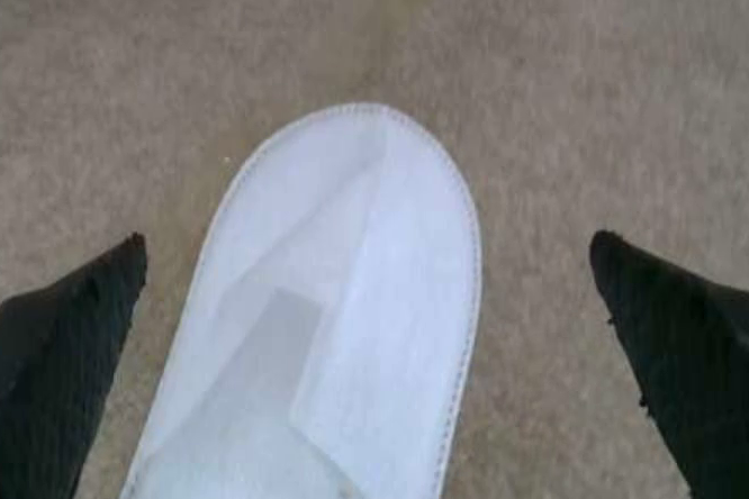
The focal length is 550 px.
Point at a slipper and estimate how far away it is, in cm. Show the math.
Pixel: (282, 488)
Endpoints: (167, 359), (447, 456)
Span in the image = √((447 − 167)² + (456 − 359)²) = 296 px
Physical span ≈ 9.9 cm
Distance from the camera = focal length × physical span / span in the image = 550 × 9.9 / 296 = 18.4 cm
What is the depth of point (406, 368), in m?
0.19
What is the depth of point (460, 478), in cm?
17.8
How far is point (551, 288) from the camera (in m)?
0.22
